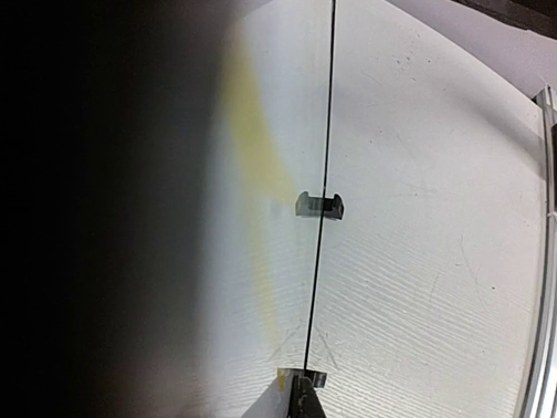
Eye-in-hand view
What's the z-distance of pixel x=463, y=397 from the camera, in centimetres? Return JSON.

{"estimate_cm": 31}

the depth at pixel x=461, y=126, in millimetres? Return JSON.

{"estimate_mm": 462}

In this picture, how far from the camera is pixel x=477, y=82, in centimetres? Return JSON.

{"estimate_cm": 52}

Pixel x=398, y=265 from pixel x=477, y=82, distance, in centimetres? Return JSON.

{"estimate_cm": 37}

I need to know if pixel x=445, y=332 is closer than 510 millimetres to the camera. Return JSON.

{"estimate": true}

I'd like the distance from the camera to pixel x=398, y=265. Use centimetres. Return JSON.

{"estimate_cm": 35}

